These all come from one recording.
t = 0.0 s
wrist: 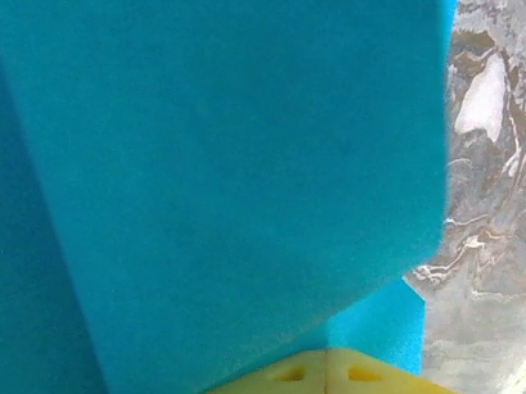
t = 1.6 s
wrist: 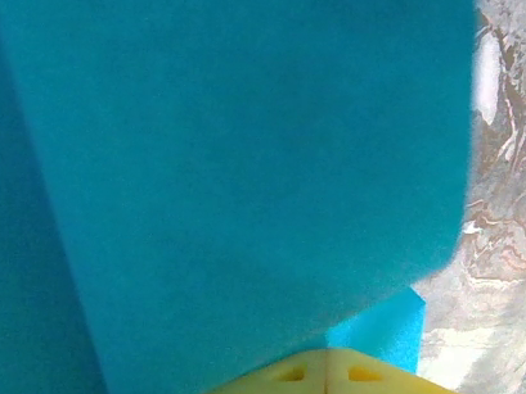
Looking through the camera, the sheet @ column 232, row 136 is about 6.4 cm away.
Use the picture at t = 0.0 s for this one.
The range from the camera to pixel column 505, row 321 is 16.0 cm.
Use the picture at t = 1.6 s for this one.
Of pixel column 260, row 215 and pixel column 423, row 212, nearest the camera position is pixel column 260, row 215.
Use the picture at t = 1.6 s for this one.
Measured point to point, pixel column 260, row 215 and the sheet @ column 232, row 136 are 1.3 cm apart.
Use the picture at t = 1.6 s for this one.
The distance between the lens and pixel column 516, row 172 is 12.8 cm.
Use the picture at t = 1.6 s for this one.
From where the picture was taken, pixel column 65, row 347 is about 5.9 cm away.
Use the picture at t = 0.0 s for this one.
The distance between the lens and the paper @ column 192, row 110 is 6.0 cm.
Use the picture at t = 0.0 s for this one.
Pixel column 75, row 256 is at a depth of 5.6 cm.
